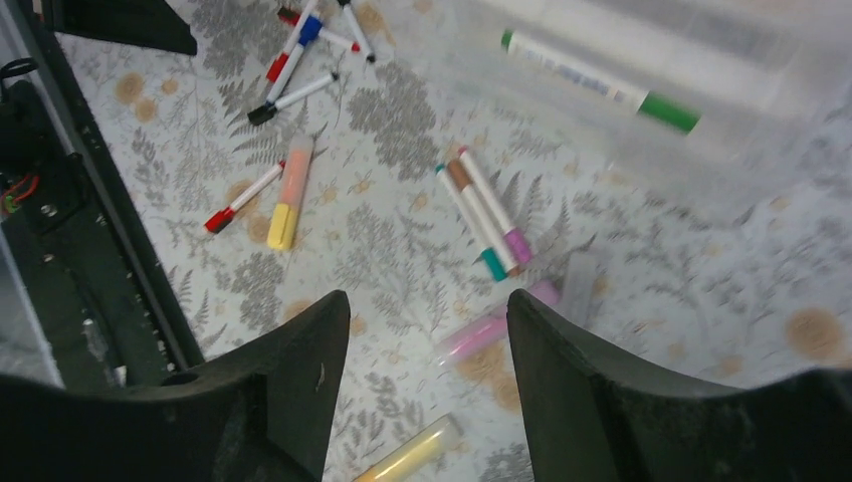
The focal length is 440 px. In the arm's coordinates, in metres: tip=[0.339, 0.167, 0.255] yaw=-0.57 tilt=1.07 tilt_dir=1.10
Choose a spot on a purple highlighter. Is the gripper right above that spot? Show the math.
Purple highlighter: at (512, 235)
Where the gripper would land: (482, 316)
Offset right in the picture ≈ 0.029 m
Offset up in the picture ≈ 0.071 m
Picture right, in the arm's axes = (cos(yaw), sin(yaw)) = (cos(-0.57), sin(-0.57)) = (0.842, -0.540)
Picture up, in the arm's axes = (-sin(yaw), cos(yaw)) = (0.540, 0.842)
Move = offset right × picture right + offset up × picture up = 0.029 × (0.842, -0.540) + 0.071 × (0.540, 0.842) = (0.063, 0.044) m
Goal = tip + move = (0.339, 0.167) + (0.063, 0.044) = (0.402, 0.211) m
Length of the move = √(0.063² + 0.044²) = 0.077 m
Lined up (within 0.02 m)? 0.077 ≥ 0.02, so no
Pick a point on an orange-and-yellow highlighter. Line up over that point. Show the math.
Orange-and-yellow highlighter: at (282, 226)
Where the gripper would land: (482, 316)
Offset right in the picture ≈ -0.190 m
Offset up in the picture ≈ 0.089 m
Picture right, in the arm's axes = (cos(yaw), sin(yaw)) = (cos(-0.57), sin(-0.57)) = (0.842, -0.540)
Picture up, in the arm's axes = (-sin(yaw), cos(yaw)) = (0.540, 0.842)
Move = offset right × picture right + offset up × picture up = -0.190 × (0.842, -0.540) + 0.089 × (0.540, 0.842) = (-0.112, 0.178) m
Goal = tip + move = (0.339, 0.167) + (-0.112, 0.178) = (0.227, 0.345) m
Length of the move = √((-0.112)² + 0.178²) = 0.210 m
Lined up before the move (within 0.02 m)? 0.210 ≥ 0.02, so no
